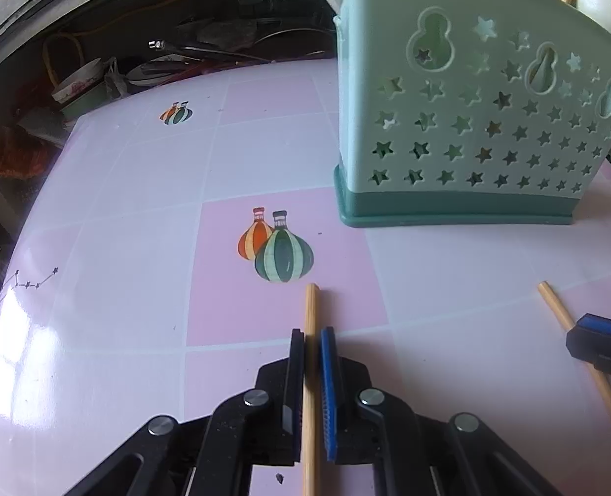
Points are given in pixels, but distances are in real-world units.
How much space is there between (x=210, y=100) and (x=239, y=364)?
278 millimetres

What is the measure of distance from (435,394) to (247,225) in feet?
0.438

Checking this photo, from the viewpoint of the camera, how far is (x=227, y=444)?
5.8 centimetres

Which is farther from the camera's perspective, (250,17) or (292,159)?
(250,17)

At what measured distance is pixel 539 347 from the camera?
0.116 meters

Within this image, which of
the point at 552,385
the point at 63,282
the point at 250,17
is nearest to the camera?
the point at 552,385

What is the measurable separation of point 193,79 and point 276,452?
42.1cm

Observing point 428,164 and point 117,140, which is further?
point 117,140

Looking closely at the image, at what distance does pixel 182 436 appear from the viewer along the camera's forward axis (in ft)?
0.209

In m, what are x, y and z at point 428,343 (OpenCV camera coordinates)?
(0.056, 0.043, 0.125)

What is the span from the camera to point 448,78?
0.101 m

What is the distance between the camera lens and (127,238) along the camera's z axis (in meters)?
0.175

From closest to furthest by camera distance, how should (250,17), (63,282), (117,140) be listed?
1. (63,282)
2. (117,140)
3. (250,17)

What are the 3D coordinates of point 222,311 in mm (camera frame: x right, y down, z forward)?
(-40, 30, 141)

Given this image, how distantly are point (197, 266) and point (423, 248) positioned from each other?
124 mm

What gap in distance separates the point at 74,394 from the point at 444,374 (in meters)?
0.184

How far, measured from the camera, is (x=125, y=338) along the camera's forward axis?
0.132 metres

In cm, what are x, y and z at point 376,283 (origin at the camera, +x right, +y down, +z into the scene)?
(3.5, 1.7, 14.6)

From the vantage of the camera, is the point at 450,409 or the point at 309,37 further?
the point at 309,37

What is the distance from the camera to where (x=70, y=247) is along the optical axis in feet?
0.566

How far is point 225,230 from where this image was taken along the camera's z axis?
0.568 ft

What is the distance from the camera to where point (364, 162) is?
139 mm

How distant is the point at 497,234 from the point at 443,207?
1.69 inches
